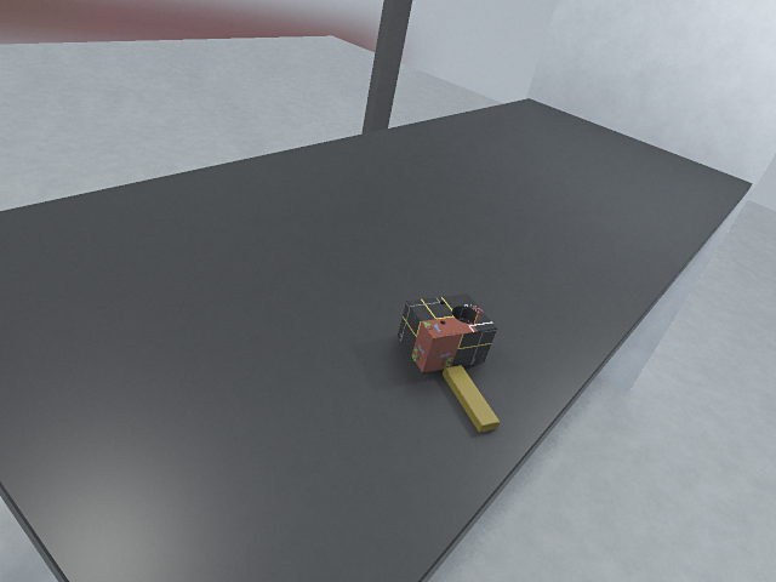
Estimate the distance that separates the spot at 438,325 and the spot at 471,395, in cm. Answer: 9.1 cm
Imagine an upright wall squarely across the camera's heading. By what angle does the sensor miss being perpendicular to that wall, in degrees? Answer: 56 deg
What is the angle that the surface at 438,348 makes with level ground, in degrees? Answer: 90 deg
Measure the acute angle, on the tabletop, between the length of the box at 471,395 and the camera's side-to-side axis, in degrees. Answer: 68 deg
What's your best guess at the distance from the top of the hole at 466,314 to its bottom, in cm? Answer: 1.9 cm
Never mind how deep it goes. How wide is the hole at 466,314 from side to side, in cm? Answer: 3.7 cm
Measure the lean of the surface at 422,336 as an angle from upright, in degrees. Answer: 1 deg
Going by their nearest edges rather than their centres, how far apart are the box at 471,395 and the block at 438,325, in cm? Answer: 0.7 cm
